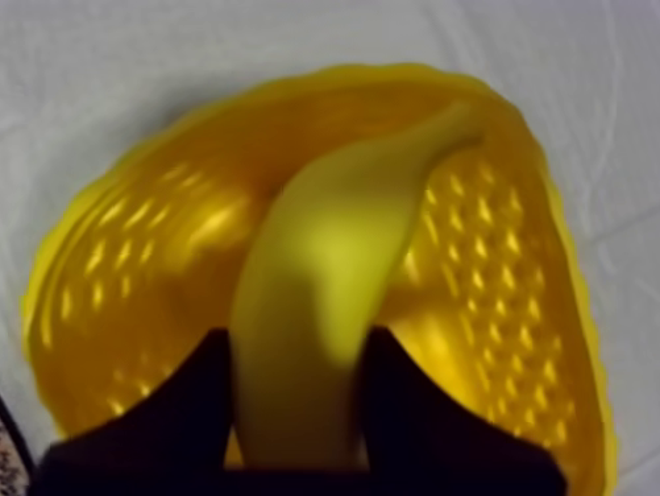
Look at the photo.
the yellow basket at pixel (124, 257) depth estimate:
0.20 meters
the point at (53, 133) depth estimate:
0.25 meters
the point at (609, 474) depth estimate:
0.16 meters
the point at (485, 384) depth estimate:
0.24 meters
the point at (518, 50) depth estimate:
0.27 meters
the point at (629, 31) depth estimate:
0.28 meters
